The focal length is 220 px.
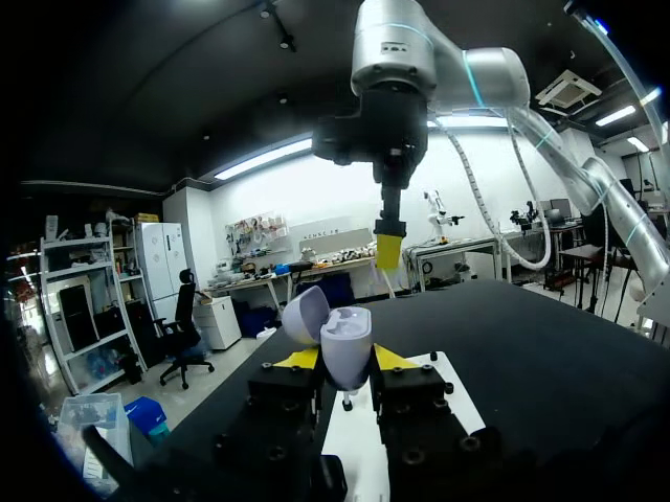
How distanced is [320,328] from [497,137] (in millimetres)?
4199

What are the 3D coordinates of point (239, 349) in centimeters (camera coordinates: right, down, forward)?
(-131.6, 103.0, 223.9)

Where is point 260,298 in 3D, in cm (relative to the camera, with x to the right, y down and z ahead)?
(-136.1, 53.7, 311.8)

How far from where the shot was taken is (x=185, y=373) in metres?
1.646

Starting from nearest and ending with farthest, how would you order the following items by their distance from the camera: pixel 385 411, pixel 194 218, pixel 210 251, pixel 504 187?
pixel 385 411, pixel 504 187, pixel 194 218, pixel 210 251

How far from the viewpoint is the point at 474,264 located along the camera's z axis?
2948 mm

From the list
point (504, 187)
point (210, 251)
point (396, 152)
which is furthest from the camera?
point (210, 251)

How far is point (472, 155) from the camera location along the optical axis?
2.776 m

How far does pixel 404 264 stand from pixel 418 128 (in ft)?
9.817

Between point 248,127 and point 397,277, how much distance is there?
3302mm

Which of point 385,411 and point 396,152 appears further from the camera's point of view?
point 396,152

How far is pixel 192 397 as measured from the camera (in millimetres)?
1245

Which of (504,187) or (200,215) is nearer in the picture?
(504,187)

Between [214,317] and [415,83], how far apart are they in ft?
9.038

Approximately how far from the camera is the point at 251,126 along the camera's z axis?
106.87 inches

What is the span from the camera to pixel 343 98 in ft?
8.517

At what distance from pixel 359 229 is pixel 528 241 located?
9.391ft

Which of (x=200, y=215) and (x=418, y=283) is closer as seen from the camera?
(x=418, y=283)

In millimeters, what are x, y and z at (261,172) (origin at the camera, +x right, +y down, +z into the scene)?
(-1477, -1512, 3234)

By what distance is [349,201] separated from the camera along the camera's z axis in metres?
3.085

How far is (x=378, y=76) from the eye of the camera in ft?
0.519

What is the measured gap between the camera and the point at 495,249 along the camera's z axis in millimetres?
2094

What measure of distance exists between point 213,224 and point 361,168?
275.3 centimetres
